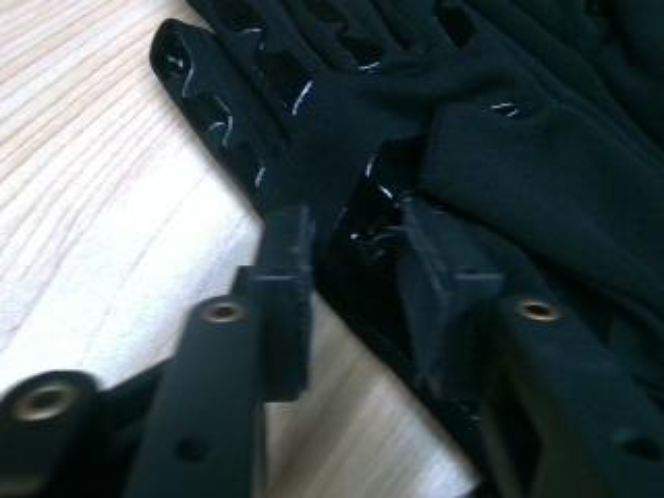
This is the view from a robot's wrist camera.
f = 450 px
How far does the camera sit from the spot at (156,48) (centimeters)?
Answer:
about 12.3 centimeters
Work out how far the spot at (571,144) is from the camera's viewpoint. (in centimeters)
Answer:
about 15.2 centimeters
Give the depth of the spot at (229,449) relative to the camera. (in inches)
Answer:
about 2.0 inches
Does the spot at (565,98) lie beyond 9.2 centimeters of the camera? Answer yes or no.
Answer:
yes
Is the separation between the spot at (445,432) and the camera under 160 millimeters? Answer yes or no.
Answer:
yes
